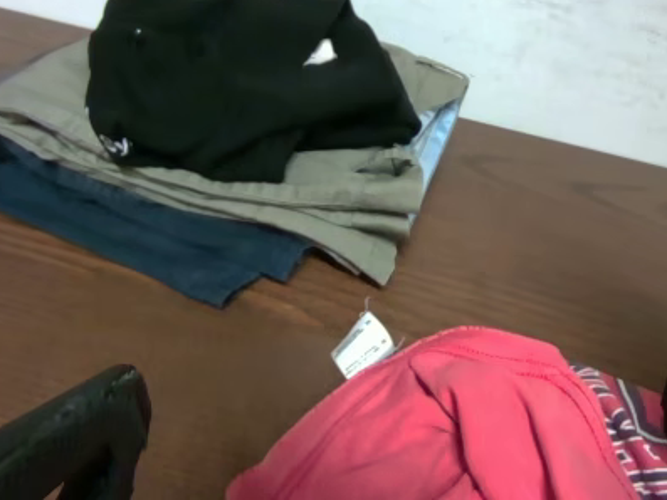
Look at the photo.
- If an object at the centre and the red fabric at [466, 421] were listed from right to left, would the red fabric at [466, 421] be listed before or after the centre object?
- Before.
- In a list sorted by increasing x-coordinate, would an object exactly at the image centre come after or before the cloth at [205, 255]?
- After.
